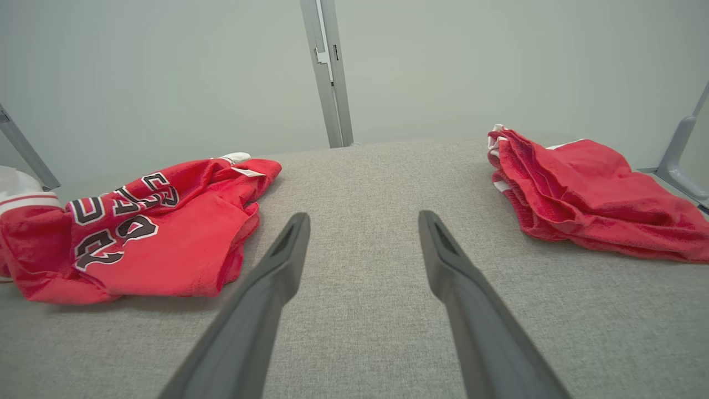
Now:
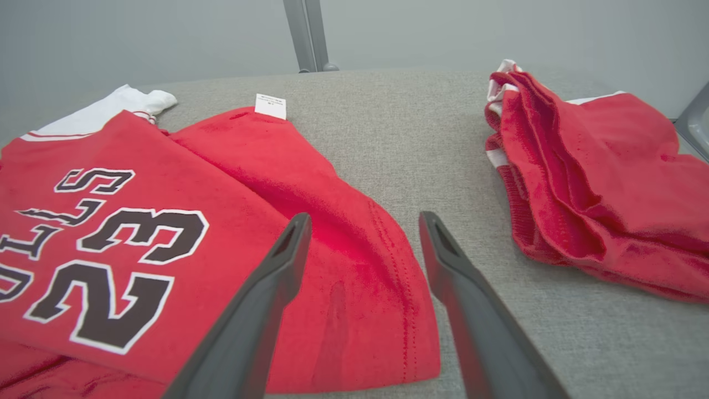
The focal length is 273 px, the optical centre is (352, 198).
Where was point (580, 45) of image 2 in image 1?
[557, 116]
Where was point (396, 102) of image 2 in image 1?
[422, 158]
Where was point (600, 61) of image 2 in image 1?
[577, 127]
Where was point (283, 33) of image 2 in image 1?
[319, 122]
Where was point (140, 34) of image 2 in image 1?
[205, 125]
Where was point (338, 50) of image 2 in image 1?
[361, 132]
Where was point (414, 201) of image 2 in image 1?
[449, 214]
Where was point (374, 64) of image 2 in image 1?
[391, 141]
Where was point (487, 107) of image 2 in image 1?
[489, 153]
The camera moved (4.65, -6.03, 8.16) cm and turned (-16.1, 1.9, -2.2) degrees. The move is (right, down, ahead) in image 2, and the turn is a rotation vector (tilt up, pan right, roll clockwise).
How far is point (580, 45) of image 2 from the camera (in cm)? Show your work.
Match in image 1: (557, 116)
Lens distortion: too large to triangulate
Depth by eye ≈ 58.5 cm
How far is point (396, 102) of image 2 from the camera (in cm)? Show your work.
Match in image 1: (422, 158)
Lens distortion: small
Without the rotation = (422, 158) rotated by (16.1, -1.9, 2.2) degrees = (421, 78)
Disparity in x = 421 − 396 = 25 px
Pixels from centre = 421 − 352 = 69 px
Depth = (focal length × move right − pixels from centre × move ahead) / disparity = (273 × 4.65 − 69 × 8.16) / 25 = (1269.45 − 563.04) / 25 = 706.41 / 25 = 28.3 cm
